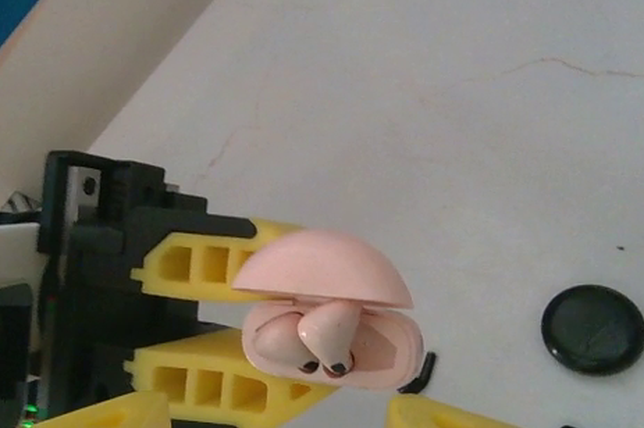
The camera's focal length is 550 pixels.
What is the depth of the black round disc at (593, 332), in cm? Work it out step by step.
Real size ~ 4.8 cm
Edge pixels: (593, 285), (593, 375)
Size in the image = 375 - 285 = 90 px
Distance from the camera = focal length * real size / size in the image = 550 * 4.8 / 90 = 29.3 cm
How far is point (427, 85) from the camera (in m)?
0.434
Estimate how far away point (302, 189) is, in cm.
45.7
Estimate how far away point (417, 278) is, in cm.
37.0
